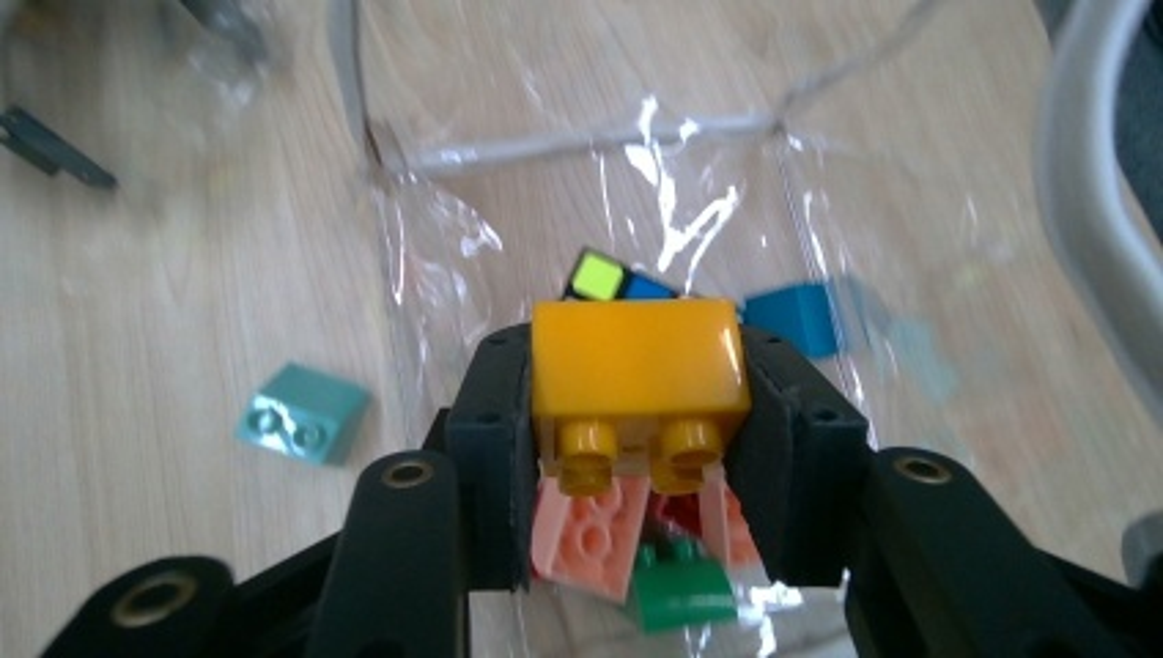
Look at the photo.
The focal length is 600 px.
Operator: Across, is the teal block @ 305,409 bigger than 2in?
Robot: no
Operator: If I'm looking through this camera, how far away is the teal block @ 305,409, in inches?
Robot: 8.2
